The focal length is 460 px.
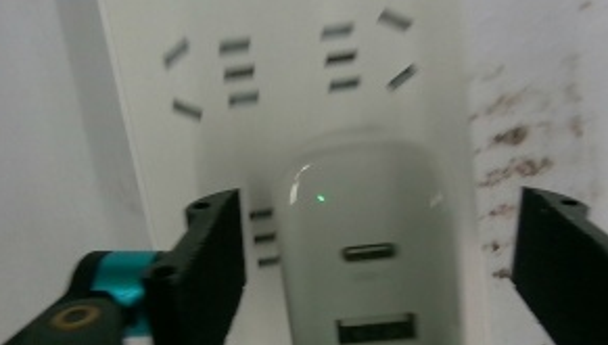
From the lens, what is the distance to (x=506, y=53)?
137 millimetres

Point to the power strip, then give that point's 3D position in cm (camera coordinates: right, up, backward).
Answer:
[235, 7], at (-1.6, 3.9, -11.1)

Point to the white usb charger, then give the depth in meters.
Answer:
[375,289], 0.082 meters

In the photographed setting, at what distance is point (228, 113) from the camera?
115 mm

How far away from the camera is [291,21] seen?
11.1 cm

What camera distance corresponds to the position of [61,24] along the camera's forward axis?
0.142 m

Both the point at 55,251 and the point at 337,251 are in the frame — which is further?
the point at 55,251

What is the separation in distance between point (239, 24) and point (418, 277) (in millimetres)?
73

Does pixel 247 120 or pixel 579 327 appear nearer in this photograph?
pixel 579 327

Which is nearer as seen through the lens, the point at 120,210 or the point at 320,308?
the point at 320,308

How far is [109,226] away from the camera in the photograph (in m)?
0.149

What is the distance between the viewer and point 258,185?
0.382ft

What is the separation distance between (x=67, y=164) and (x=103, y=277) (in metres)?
0.084

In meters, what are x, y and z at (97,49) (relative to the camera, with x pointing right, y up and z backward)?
(-0.062, 0.037, -0.142)

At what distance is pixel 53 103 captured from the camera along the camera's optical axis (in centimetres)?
14.5

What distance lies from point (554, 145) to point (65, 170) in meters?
0.155

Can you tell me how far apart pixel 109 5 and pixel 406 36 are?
0.071 m

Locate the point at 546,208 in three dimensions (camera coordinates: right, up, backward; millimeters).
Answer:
(48, -7, -87)

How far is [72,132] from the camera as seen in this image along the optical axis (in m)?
0.146
